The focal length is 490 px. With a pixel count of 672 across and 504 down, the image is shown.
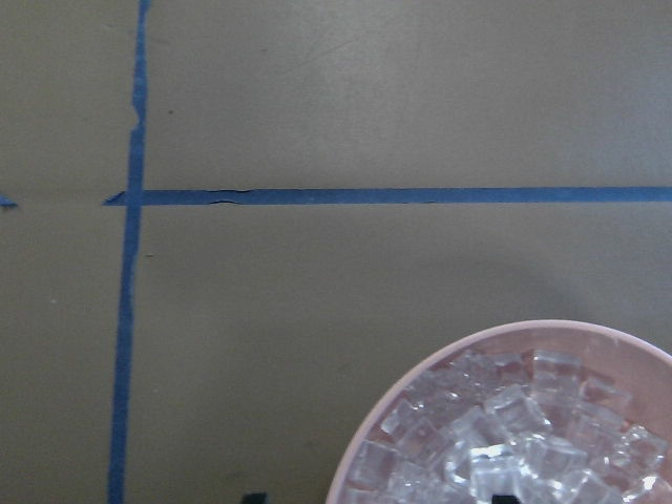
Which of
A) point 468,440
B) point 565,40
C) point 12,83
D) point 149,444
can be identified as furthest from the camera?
point 565,40

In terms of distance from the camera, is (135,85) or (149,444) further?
(135,85)

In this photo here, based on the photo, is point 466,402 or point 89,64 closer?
point 466,402

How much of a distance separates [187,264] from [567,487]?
0.813 ft

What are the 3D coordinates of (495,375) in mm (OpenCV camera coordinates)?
(85, 67, 260)

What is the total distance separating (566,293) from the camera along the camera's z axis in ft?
1.050

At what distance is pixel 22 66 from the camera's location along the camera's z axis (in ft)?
1.039

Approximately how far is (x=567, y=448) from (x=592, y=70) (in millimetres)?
256

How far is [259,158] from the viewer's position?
31.9cm

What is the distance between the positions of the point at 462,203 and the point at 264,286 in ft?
0.466

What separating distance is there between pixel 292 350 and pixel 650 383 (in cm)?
19.3

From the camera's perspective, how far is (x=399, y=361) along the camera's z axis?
12.06 inches

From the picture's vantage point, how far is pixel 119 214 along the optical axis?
0.307 meters

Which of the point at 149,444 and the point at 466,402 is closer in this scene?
the point at 466,402

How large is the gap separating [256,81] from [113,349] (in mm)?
195

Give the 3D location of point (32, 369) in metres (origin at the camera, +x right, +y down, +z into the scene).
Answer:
(-0.184, 0.072, 0.292)

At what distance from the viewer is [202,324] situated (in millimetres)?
301

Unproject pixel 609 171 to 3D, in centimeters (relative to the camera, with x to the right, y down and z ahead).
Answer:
(18.8, -5.4, 33.4)

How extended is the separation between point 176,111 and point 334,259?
0.467 feet

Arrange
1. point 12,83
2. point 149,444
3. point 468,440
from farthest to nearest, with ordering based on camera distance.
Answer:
point 12,83, point 149,444, point 468,440

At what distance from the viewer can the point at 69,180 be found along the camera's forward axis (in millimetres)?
308

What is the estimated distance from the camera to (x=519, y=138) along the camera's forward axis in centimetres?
33.3

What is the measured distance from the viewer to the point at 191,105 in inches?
12.62
